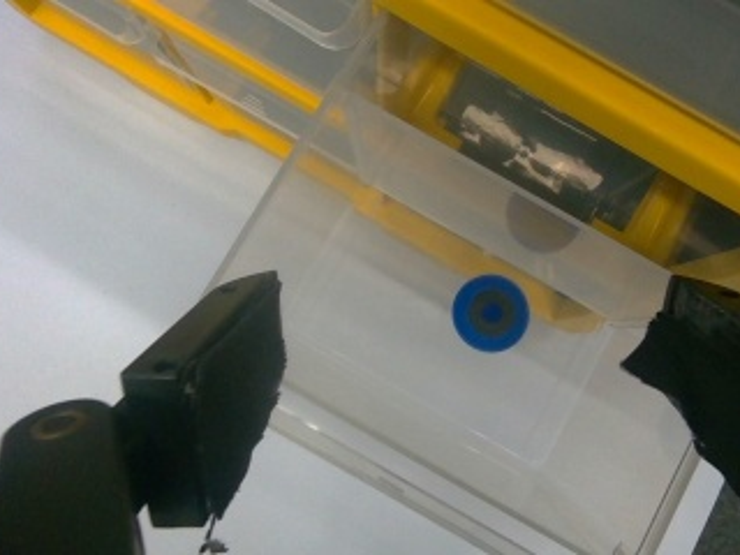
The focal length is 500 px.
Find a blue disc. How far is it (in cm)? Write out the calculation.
Position in the image: (491, 315)
Edges: (454, 313), (528, 313)
Size in pixels = 528 - 454 = 74 px
Real size: about 2.8 cm
Distance = focal length * real size / size in pixels = 500 * 2.8 / 74 = 18.9 cm
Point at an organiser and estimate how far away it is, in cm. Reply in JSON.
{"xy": [514, 438], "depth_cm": 30.8}
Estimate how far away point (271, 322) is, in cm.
9.1
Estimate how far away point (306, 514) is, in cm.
29.6
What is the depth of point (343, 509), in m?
0.297
